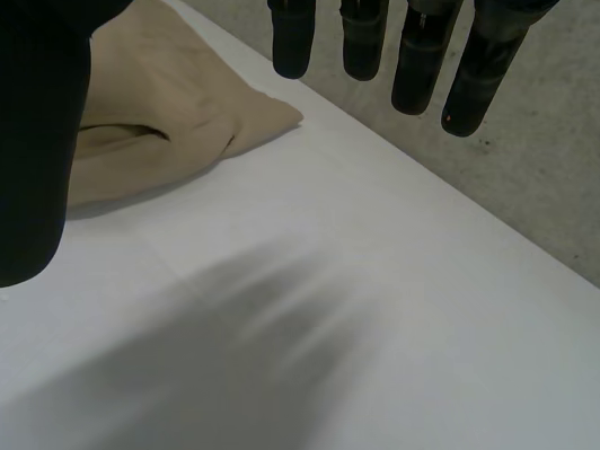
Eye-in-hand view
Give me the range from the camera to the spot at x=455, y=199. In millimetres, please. 618mm.
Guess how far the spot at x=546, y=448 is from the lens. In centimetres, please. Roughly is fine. 26cm.
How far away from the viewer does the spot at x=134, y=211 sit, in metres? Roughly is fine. 0.25m.
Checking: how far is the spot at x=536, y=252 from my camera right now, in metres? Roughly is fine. 0.61m.
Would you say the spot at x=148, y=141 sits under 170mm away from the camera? No.
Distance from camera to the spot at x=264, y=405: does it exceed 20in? No.
